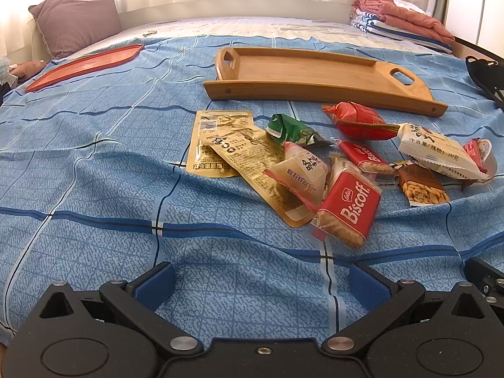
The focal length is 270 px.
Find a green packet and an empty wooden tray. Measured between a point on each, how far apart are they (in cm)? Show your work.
Green packet: at (291, 129), depth ≈ 23.6 cm
Empty wooden tray: at (301, 70), depth ≈ 43.2 cm
Offset in the image plane ≈ 17.1 cm
Depth offset = 43.2 - 23.6 = 19.6 cm
Straight-line distance = sqrt(offset in the image plane^2 + depth offset^2) = sqrt(17.1^2 + 19.6^2) = 26.0 cm
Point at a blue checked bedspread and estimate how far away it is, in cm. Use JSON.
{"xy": [86, 176], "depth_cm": 18.9}
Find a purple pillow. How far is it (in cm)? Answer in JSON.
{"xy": [76, 18], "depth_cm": 89.0}
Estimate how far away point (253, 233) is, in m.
0.171
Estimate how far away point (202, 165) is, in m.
0.218
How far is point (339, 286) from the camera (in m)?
0.145
